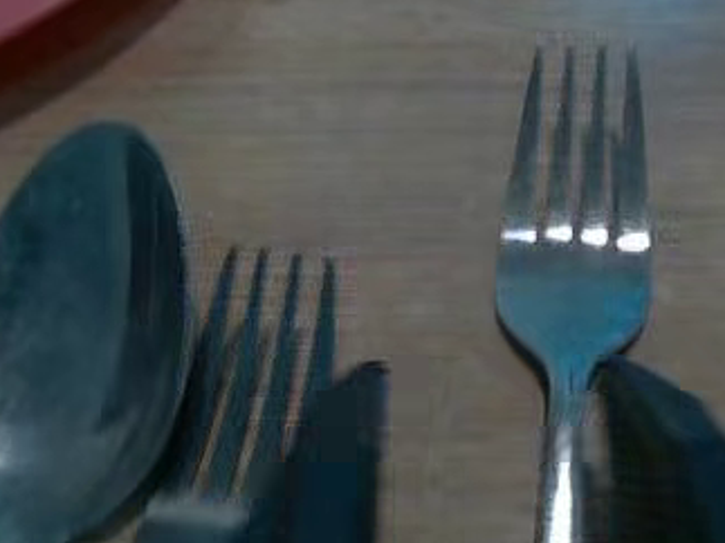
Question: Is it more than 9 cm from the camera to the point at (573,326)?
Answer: Yes

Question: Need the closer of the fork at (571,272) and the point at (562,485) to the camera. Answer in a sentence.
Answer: The point at (562,485) is nearer.

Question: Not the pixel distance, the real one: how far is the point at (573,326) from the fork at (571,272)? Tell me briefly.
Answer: ~1.0 cm

